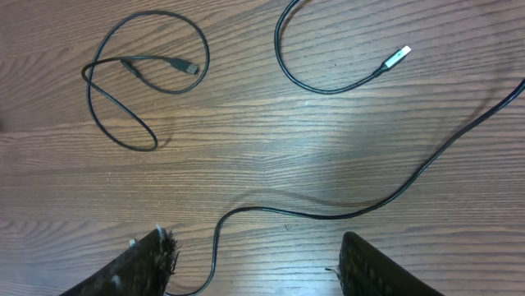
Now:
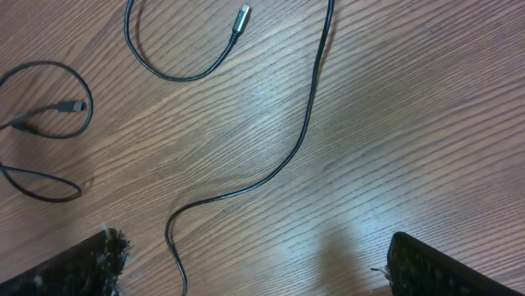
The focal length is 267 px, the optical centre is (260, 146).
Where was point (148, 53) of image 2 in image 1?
[285, 50]
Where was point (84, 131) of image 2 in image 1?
[185, 94]
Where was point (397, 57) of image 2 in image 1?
out of view
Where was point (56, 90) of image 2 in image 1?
[176, 46]
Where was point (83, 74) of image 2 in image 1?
[210, 42]
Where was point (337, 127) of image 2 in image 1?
[440, 197]
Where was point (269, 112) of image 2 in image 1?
[379, 153]
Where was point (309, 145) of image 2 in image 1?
[404, 201]
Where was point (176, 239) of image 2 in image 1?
[223, 232]
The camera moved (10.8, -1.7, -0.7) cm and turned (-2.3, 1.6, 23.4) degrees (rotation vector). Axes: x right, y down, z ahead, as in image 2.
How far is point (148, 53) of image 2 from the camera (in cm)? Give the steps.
Same point in image 1: (285, 50)
Lens distortion: small
With the camera's turn undone = (285, 50) rotated by (2.3, -1.6, -23.4) degrees = (235, 37)
Shift in x = 235 - 148 = 87 px
Pixels from centre = 235 - 260 = -25 px
Depth = (focal length · move right - pixels from centre · move ahead) / shift = (267 · 10.8 - (-25) · (-0.7)) / 87 = (2883.6 - 17.5) / 87 = 2866.1 / 87 = 32.9 cm
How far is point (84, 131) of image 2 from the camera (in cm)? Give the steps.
Same point in image 1: (185, 94)
Lens distortion: small
With the camera's turn undone = (185, 94) rotated by (2.3, -1.6, -23.4) degrees = (160, 119)
Shift in x = 160 - 84 = 76 px
Pixels from centre = 160 - 260 = -100 px
Depth = (focal length · move right - pixels from centre · move ahead) / shift = (267 · 10.8 - (-100) · (-0.7)) / 76 = (2883.6 - 70) / 76 = 2813.6 / 76 = 37.0 cm
